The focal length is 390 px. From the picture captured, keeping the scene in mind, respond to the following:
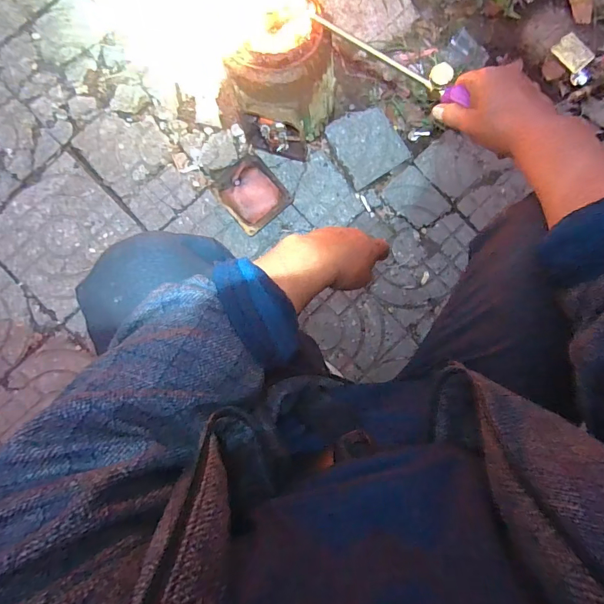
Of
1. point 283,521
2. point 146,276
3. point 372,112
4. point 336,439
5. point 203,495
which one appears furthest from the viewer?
point 372,112

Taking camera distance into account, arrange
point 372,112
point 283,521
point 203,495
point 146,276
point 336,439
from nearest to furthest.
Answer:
point 203,495 → point 283,521 → point 336,439 → point 146,276 → point 372,112

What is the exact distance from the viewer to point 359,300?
0.798m

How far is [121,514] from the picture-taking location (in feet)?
0.727

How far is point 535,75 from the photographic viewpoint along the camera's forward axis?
79.9 cm

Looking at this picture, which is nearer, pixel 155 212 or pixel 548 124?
pixel 548 124

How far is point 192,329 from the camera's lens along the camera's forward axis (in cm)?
31.8

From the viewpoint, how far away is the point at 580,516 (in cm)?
16.6

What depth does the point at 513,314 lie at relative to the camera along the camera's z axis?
1.255 feet

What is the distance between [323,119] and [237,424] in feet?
2.036

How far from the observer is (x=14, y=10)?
861 millimetres

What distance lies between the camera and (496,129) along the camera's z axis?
0.378 m

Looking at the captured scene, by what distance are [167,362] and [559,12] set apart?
1054mm

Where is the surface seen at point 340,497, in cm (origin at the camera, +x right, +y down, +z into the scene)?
(2.6, 12.3, 24.6)

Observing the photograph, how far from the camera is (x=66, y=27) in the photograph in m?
0.852

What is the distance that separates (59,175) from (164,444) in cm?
76.5

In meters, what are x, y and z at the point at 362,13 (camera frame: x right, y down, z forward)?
(0.132, -0.611, 0.810)

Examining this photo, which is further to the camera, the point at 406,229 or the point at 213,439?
the point at 406,229

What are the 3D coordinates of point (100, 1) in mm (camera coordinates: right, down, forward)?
(-408, -621, 851)

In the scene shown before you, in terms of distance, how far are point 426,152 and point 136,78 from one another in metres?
0.610

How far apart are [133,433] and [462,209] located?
748mm

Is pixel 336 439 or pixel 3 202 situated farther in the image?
pixel 3 202

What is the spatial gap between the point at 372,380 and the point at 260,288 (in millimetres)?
528
